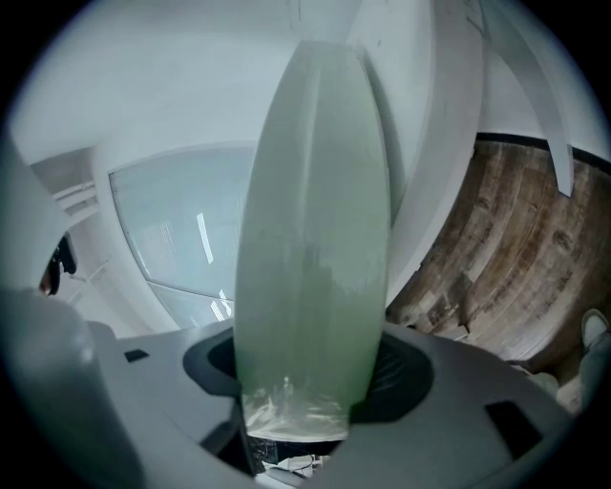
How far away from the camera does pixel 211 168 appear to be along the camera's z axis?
0.61 m

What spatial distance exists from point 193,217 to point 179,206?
115mm

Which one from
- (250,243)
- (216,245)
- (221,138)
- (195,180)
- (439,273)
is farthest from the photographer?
(439,273)

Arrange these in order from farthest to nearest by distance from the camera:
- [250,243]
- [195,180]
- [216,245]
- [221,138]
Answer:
1. [216,245]
2. [195,180]
3. [221,138]
4. [250,243]

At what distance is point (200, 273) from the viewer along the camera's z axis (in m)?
0.95

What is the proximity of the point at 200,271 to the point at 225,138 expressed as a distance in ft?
3.03

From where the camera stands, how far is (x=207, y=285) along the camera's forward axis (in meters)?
1.01

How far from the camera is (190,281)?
1.00 meters

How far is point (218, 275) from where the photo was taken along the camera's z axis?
37.70 inches

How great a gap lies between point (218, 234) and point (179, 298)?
1029 mm

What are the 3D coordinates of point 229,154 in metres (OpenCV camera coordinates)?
(-0.379, -0.440, 0.584)

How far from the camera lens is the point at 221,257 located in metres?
0.88

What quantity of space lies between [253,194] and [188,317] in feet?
6.69

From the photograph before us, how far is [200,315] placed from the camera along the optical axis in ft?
4.11

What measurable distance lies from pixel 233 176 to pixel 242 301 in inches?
30.00

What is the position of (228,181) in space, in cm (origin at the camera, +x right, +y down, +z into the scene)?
(-40.4, -32.2, 65.0)

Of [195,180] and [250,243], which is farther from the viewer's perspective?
[195,180]

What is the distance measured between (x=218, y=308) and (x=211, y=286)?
0.32 metres

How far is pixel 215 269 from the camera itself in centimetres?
92.9

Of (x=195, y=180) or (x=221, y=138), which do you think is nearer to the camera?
(x=221, y=138)

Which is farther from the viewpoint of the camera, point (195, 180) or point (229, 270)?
point (229, 270)

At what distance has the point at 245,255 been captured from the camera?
2.77 inches

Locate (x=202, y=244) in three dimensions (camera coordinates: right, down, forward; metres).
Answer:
(-0.686, -0.005, 0.825)
